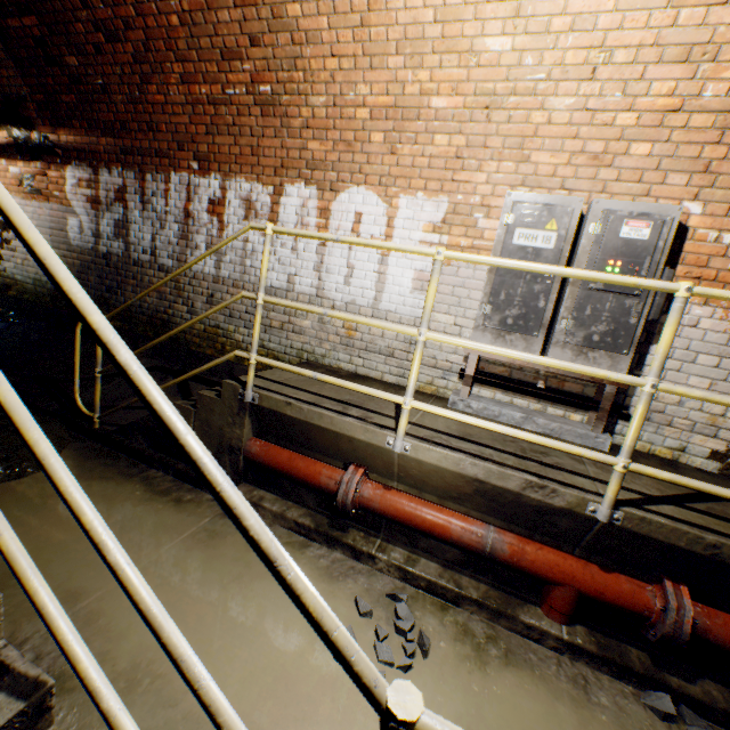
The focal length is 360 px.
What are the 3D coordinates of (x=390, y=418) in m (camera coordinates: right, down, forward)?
(0.20, 0.41, 2.83)

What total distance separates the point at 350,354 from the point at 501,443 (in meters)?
1.91

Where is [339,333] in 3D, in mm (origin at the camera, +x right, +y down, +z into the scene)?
(-287, -351, 4086)

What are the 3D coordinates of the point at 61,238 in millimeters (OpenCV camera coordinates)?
(-4620, -1915, 5547)

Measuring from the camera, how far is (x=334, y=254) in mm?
3967

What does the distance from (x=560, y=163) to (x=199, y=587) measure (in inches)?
161

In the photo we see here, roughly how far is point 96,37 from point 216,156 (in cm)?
178

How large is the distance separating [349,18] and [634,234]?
2.91 m

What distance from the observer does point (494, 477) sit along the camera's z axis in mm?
2299

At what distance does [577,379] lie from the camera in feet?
10.5

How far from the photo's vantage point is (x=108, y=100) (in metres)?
4.54

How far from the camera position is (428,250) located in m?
2.24

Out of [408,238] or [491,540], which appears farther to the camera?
[408,238]

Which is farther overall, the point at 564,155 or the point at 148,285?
the point at 148,285

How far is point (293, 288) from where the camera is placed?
4215mm

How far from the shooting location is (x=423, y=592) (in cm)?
249

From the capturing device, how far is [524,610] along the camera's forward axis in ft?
7.64

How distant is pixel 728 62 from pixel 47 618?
4.49 m

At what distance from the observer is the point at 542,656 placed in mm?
2180

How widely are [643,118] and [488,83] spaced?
46.9 inches

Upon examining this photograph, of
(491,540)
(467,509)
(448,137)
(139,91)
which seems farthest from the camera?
(139,91)

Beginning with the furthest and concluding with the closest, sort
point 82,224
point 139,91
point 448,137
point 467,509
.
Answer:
point 82,224, point 139,91, point 448,137, point 467,509

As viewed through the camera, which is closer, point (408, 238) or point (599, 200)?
point (599, 200)
